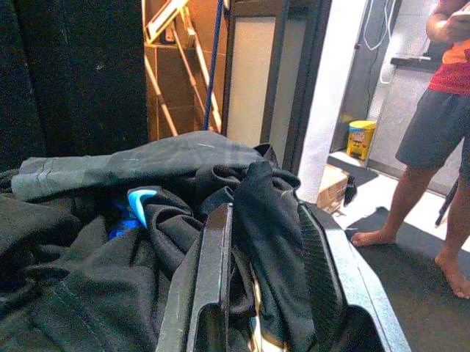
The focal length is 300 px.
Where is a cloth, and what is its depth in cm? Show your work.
Location: (439, 125)
Edges: (432, 169), (450, 94)
Size in pixels = sqrt((450 - 432)^2 + (169 - 94)^2) = 77 px
Physical size: about 27.1 cm
Distance from the camera = focal length * physical size / size in pixels = 300 * 27.1 / 77 = 105.6 cm
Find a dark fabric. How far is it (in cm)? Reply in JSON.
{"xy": [266, 229], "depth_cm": 20.6}
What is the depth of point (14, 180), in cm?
21.4
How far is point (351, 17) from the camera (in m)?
0.981
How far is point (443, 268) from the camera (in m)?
1.175
